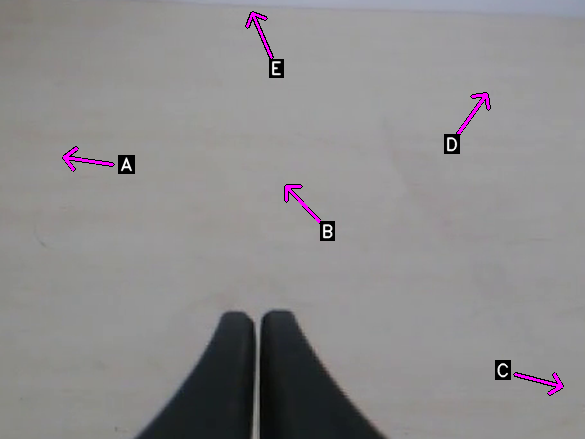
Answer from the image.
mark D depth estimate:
52 cm
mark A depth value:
42 cm
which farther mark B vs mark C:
Mark B
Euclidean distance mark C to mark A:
32 cm
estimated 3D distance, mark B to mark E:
27 cm
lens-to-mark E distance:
62 cm
